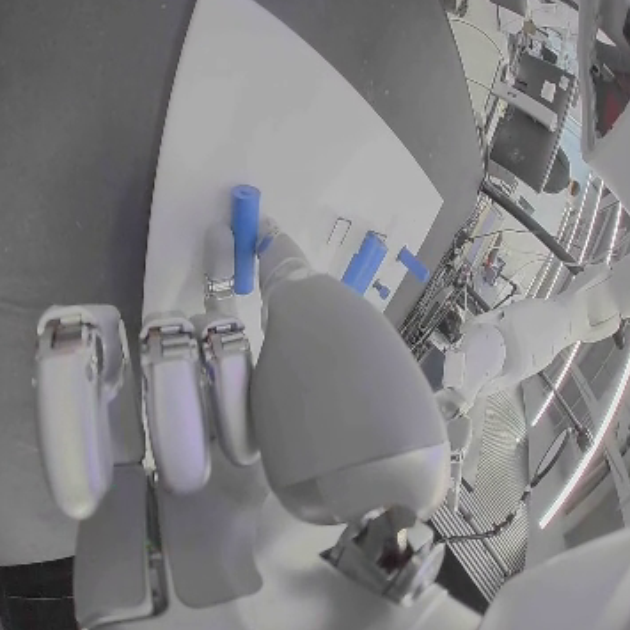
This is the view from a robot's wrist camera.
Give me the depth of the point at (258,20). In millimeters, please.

It's 68 millimeters away.

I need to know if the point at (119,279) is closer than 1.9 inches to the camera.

Nope

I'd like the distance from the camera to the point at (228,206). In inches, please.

Roughly 4.4 inches from the viewpoint.

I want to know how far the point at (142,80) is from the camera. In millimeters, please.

I'd estimate 57 millimeters.

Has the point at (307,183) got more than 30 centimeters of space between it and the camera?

Nope

